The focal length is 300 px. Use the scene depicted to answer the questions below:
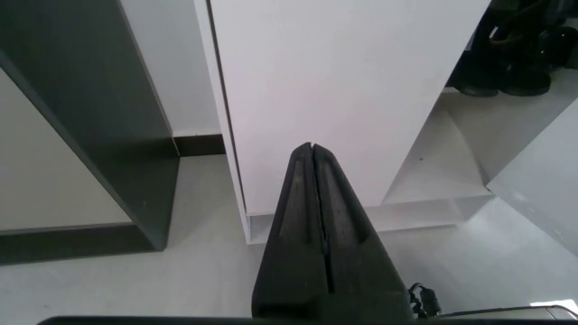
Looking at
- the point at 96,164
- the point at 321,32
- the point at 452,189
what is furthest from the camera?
the point at 452,189

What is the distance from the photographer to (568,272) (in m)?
0.612

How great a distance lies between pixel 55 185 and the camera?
15.26 inches

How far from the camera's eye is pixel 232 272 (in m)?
0.578

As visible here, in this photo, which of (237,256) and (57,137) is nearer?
(57,137)

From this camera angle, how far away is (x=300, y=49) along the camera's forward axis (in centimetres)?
27.2

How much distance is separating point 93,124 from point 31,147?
0.226ft

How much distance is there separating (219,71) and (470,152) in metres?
0.540

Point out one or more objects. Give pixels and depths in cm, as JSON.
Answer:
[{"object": "black slippers", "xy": [506, 62], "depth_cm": 42.9}]

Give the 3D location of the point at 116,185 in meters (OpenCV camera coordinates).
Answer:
(-0.247, 0.027, 0.418)

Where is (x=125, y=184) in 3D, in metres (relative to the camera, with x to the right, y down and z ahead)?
(-0.250, 0.028, 0.449)

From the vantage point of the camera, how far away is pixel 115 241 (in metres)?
0.580

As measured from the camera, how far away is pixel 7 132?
1.013 feet

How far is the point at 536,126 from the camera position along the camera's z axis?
1.469ft

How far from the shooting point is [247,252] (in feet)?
1.976

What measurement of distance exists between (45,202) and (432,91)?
534 mm

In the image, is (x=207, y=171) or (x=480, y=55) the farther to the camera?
(x=207, y=171)

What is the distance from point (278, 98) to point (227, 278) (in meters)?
0.401
